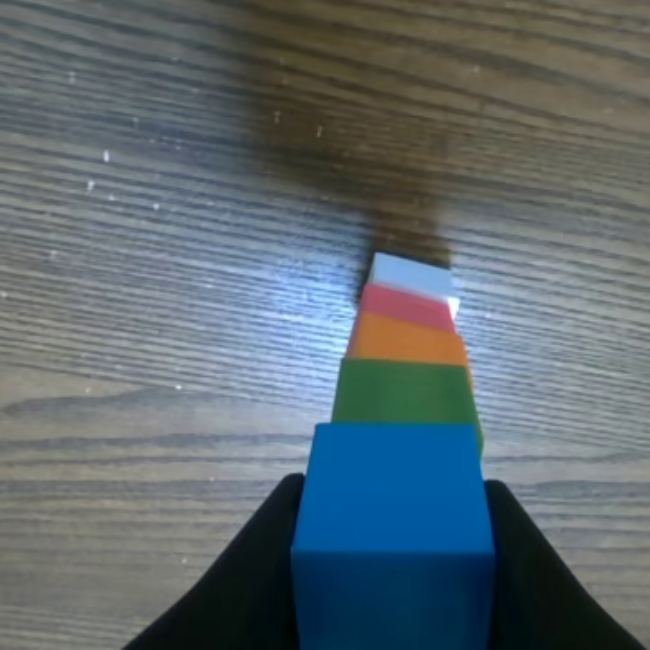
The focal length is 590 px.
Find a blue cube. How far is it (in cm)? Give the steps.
Position in the image: (392, 551)
Opposite edges: (295, 537), (492, 537)
Apparent size = 492 - 295 = 197 px
Actual size: about 2.7 cm
Depth = focal length * actual size / apparent size = 590 * 2.7 / 197 = 8.1 cm
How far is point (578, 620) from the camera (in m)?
0.062
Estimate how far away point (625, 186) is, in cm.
18.4
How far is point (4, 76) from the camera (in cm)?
17.0
